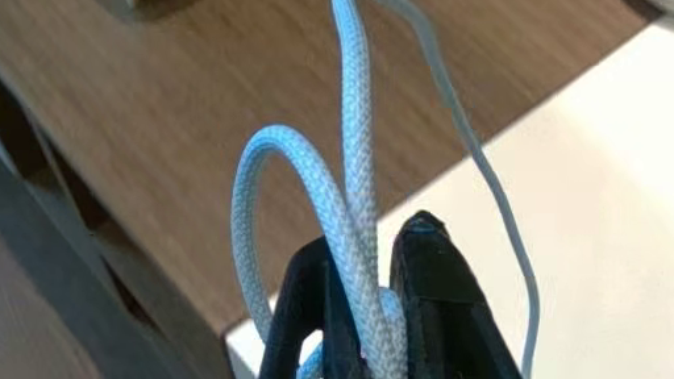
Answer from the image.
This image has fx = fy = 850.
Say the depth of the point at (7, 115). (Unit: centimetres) It's 72.2 centimetres away.
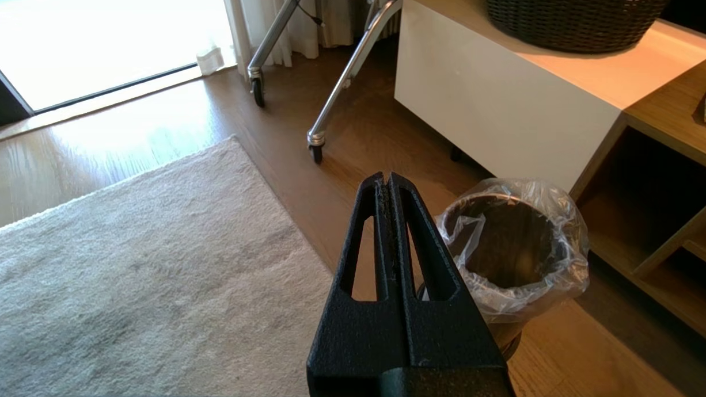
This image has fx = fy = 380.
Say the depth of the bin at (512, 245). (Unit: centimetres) It's 68.7 centimetres away.
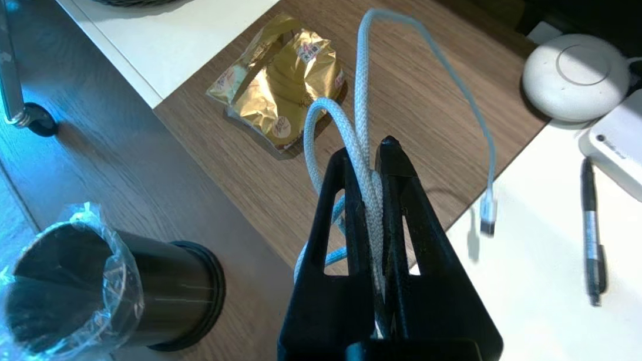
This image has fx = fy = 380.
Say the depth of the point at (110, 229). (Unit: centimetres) It's 54.7 centimetres away.
